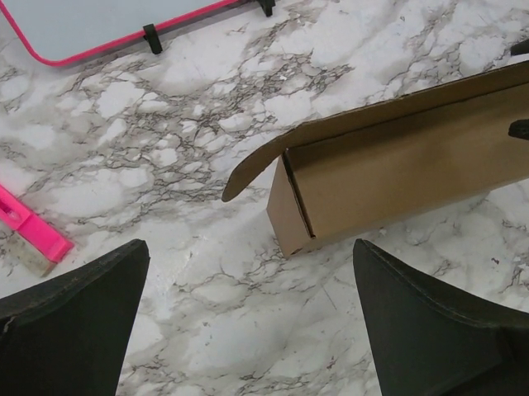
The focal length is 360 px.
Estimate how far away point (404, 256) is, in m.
0.400
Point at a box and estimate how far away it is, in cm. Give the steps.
Position in the image: (378, 162)
Endpoints: (410, 95), (446, 203)
Size in pixels = √((446 - 410)² + (203 - 95)²) = 114 px
Actual size ≈ 7.3 cm
Depth = focal length × actual size / size in pixels = 360 × 7.3 / 114 = 23.1 cm
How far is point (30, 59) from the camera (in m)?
0.436
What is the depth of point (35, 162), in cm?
40.8
